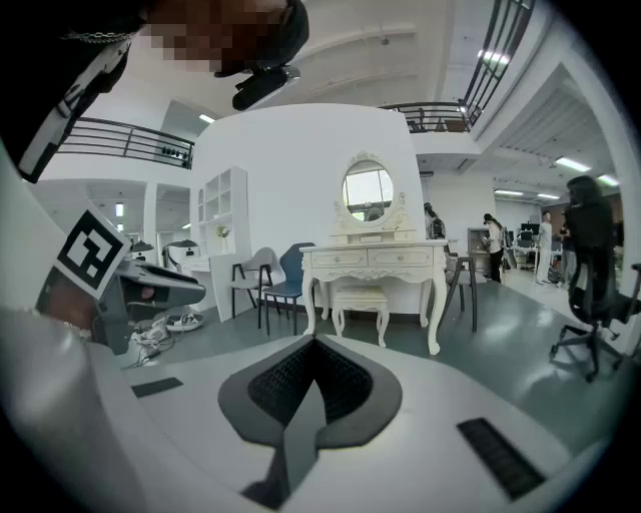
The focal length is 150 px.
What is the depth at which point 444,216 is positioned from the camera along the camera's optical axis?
2.133 meters

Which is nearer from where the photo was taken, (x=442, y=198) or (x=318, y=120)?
(x=318, y=120)

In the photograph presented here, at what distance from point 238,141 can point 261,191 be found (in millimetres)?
960

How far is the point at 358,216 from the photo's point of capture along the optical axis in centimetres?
125.2

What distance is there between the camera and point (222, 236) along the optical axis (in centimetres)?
156.9

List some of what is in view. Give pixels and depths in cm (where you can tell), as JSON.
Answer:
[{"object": "black office chair", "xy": [593, 291]}, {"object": "white dressing table", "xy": [377, 262], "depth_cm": 88.9}, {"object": "dark chair", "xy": [463, 281]}, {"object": "cream stool", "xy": [362, 304], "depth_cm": 93.6}]

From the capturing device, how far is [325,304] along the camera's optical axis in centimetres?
142.1

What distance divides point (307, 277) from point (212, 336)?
1.107 metres

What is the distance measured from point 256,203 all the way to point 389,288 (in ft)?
5.444

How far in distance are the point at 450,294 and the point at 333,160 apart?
151.2 cm

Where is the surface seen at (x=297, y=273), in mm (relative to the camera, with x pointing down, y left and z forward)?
(139, 201, 1447)

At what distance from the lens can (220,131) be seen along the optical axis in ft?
5.757

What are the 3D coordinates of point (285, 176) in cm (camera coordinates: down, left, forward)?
(-86.0, 34.3, 145.4)

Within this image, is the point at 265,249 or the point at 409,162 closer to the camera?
the point at 409,162

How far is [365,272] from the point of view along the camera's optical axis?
3.036 feet

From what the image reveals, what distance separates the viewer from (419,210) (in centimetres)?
104.0

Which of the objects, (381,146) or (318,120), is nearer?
(381,146)

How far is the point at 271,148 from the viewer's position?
1470mm
